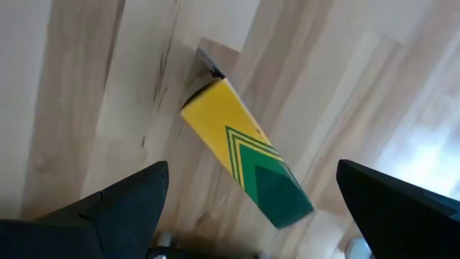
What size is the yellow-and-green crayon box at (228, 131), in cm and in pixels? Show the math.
Physical size: about 12.8 cm
Endpoints: (194, 82), (291, 224)
Size in the image = sqrt((291 - 194)^2 + (224 - 82)^2) = 172 px
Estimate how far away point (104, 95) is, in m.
0.18
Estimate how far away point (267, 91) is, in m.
0.20
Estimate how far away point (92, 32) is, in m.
0.17
